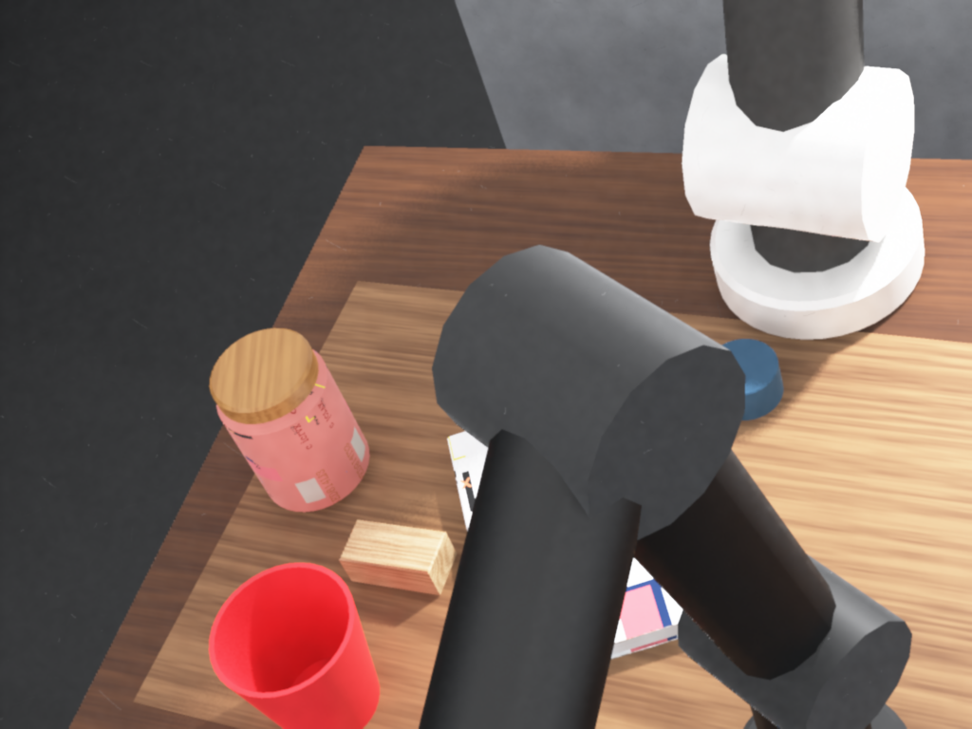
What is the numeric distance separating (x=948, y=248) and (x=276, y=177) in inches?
64.78

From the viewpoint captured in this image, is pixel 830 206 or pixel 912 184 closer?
pixel 830 206

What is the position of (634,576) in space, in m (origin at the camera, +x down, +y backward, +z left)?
(0.120, -0.898, -0.084)

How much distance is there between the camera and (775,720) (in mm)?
668

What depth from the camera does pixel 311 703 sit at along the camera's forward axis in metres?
0.848

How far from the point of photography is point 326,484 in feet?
3.250

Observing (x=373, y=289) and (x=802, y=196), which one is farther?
(x=373, y=289)

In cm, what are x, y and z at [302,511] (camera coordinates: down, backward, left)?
(9.3, -100.7, 11.7)

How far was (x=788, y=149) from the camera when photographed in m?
0.908

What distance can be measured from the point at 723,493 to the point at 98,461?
5.858 ft

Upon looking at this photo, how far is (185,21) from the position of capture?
2879 millimetres

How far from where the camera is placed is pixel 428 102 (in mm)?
2535

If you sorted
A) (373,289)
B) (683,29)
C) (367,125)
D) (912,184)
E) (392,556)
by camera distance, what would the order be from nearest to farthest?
(392,556)
(912,184)
(373,289)
(683,29)
(367,125)

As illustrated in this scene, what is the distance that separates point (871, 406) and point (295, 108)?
5.950ft

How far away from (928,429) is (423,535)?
30.3cm

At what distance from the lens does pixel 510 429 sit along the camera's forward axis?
1.602 ft

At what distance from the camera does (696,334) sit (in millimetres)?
484

